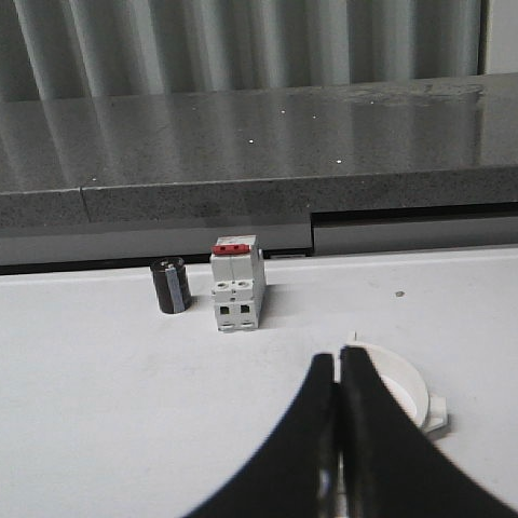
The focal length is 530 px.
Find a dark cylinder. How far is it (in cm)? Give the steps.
Pixel: (168, 270)
Opposite edges: (165, 257), (176, 312)
Span in pixels = sqrt((176 - 165)**2 + (312 - 257)**2) = 56 px
Real span ~ 5.1 cm
Depth = focal length * real span / span in pixels = 530 * 5.1 / 56 = 48.3 cm
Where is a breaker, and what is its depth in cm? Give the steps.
Pixel: (237, 290)
Opposite edges: (236, 237), (240, 328)
Span in pixels = sqrt((240 - 236)**2 + (328 - 237)**2) = 91 px
Real span ~ 8.0 cm
Depth = focal length * real span / span in pixels = 530 * 8.0 / 91 = 46.6 cm
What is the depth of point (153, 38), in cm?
102.9
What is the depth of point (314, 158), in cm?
59.3
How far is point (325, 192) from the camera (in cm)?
54.1
